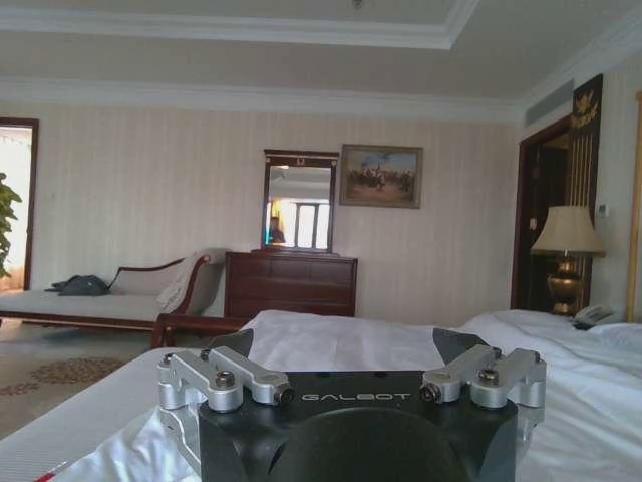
please estimate depth for the spot at x=391, y=38
Roughly is fine. Tell me briefly.

About 2.9 m.

please estimate depth for the spot at x=560, y=433
Roughly is fine. Tell me briefly.

About 0.8 m.

please estimate depth for the spot at x=100, y=206
Roughly is fine. Tell me briefly.

About 3.9 m.

please estimate depth for the spot at x=31, y=39
Roughly is fine. Tell me briefly.

About 3.1 m.

